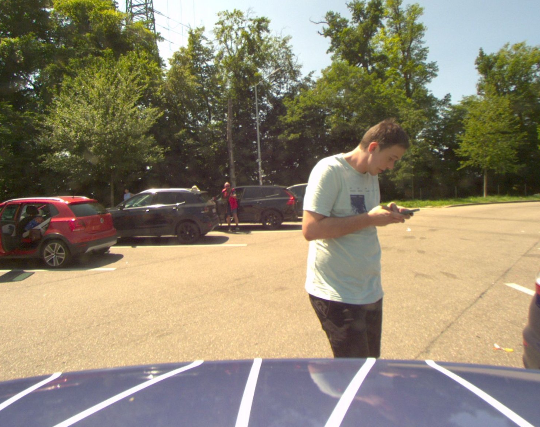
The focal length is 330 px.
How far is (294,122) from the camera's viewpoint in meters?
26.0

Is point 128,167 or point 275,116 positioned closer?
point 128,167

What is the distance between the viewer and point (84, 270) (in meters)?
7.23

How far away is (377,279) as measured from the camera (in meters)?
1.63

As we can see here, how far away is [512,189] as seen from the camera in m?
38.7

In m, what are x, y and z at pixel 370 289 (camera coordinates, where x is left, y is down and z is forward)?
(-0.47, 0.35, 1.64)

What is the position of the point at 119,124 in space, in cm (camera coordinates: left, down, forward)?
(781, -461, 1672)

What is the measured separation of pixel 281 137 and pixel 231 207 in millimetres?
15032

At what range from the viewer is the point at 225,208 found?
37.8ft

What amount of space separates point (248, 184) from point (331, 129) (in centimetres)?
1018

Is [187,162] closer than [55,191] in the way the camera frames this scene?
No

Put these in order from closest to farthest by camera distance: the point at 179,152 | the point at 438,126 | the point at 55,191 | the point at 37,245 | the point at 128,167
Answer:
the point at 37,245, the point at 128,167, the point at 55,191, the point at 179,152, the point at 438,126

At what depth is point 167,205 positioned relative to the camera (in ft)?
33.9

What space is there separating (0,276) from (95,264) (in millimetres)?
1778

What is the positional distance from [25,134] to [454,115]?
38.3 metres

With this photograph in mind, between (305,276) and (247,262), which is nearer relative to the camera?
(305,276)

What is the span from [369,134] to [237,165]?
10.8 meters

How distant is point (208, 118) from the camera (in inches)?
1155

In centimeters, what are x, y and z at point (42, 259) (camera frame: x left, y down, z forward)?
(467, 94, 674)

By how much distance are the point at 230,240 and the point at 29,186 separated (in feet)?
54.3

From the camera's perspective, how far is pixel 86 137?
1642cm

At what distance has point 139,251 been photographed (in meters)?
9.22

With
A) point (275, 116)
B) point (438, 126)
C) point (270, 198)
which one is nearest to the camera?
point (270, 198)
